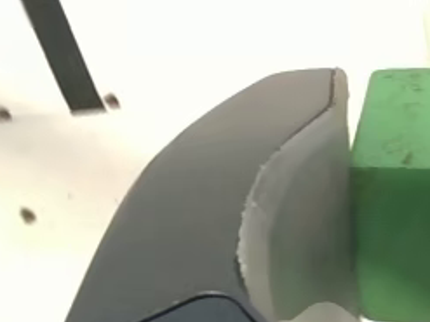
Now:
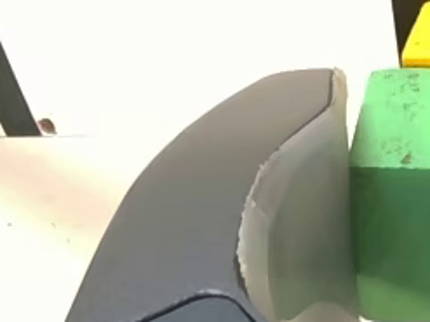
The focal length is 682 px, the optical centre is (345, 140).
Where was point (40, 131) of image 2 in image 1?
[105, 107]
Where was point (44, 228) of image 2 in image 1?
[104, 199]
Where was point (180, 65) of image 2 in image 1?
[239, 35]
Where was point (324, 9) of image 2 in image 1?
out of view
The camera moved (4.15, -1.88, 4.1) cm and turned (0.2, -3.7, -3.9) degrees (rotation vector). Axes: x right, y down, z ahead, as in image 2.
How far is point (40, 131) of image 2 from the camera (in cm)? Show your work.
In image 1: (105, 107)
Lens distortion: small
Without the rotation = (105, 107) rotated by (-0.2, 3.7, 3.9) degrees = (156, 96)
Parallax in x = 156 - 40 = 116 px
Pixels from centre = 156 - 345 = -189 px
Depth = (focal length * move right - pixels from centre * move ahead) / parallax = (682 * 4.15 - (-189) * 4.1) / 116 = (2830.3 - (-774.9)) / 116 = 3605.2 / 116 = 31.1 cm
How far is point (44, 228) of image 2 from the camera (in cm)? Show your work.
In image 1: (104, 199)
Lens distortion: small
Without the rotation = (104, 199) rotated by (-0.2, 3.7, 3.9) degrees = (149, 185)
Parallax in x = 149 - 44 = 105 px
Pixels from centre = 149 - 345 = -196 px
Depth = (focal length * move right - pixels from centre * move ahead) / parallax = (682 * 4.15 - (-196) * 4.1) / 105 = (2830.3 - (-803.6)) / 105 = 3633.9 / 105 = 34.6 cm
